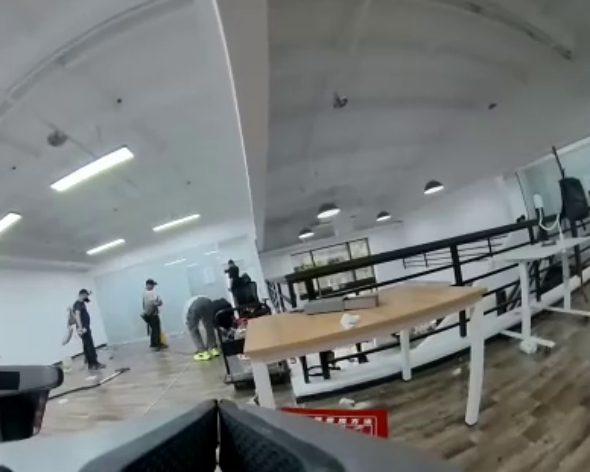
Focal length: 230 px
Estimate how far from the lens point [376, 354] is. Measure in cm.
about 205.8 centimetres
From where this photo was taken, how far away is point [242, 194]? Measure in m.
about 5.901 metres
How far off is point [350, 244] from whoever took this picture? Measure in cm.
about 750.5 centimetres
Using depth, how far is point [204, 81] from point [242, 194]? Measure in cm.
about 337.3 centimetres
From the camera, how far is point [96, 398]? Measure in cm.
about 157.4 centimetres
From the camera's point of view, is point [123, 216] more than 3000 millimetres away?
yes
